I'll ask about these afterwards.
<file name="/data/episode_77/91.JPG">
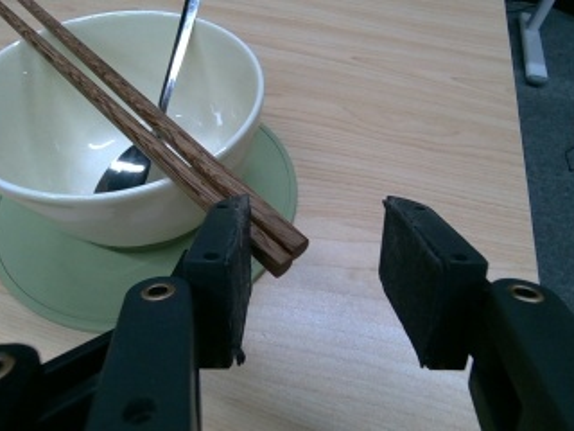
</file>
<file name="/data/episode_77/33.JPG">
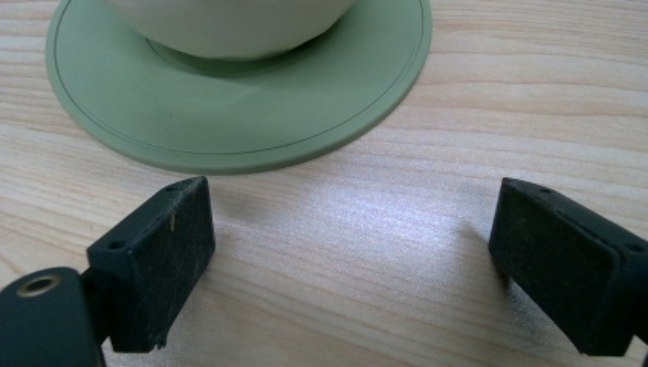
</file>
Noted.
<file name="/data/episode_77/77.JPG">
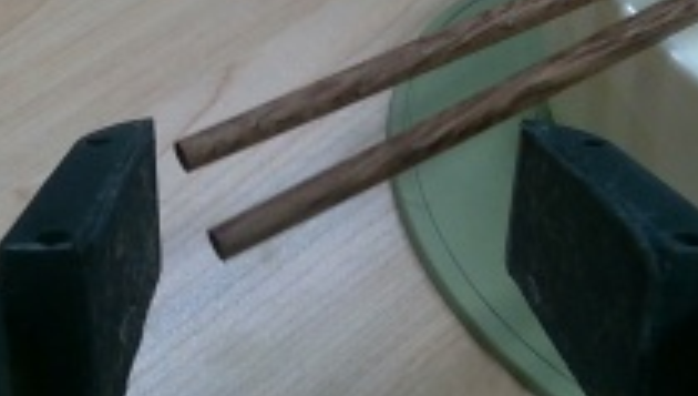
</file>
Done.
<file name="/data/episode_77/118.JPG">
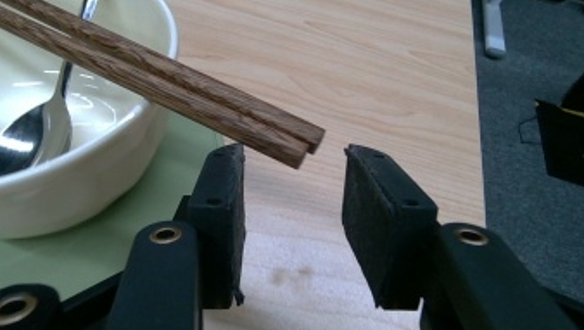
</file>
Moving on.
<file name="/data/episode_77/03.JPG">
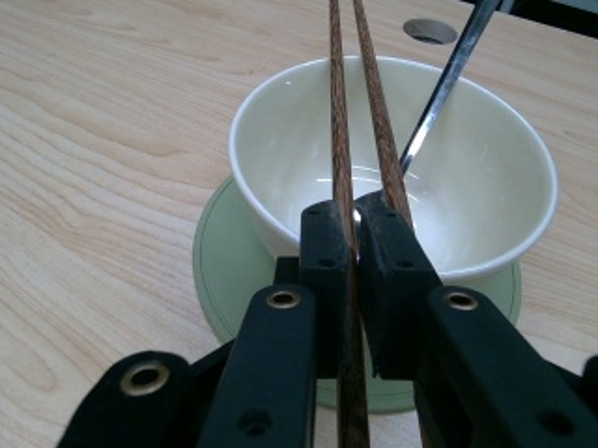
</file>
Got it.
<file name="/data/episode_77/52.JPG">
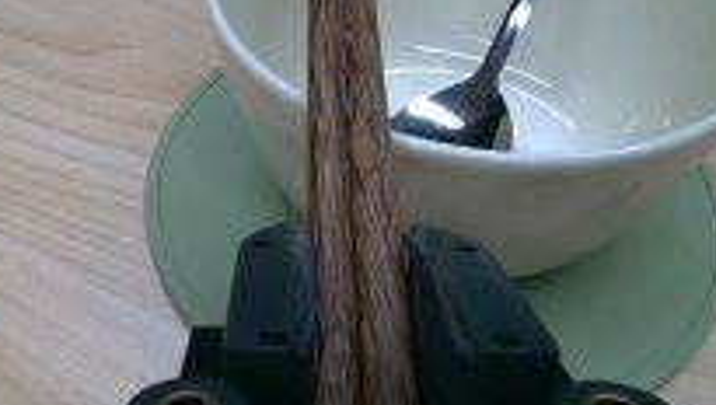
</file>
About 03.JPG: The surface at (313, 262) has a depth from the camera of 8.0 cm.
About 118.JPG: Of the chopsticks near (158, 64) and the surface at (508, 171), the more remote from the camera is the surface at (508, 171).
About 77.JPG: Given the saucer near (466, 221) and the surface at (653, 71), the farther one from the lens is the saucer near (466, 221).
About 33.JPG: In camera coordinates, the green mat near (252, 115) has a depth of 11.6 cm.
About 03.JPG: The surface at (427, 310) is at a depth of 7.1 cm.
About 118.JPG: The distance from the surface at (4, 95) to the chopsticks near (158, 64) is 11.9 cm.
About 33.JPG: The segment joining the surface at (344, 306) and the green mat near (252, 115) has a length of 7.0 cm.
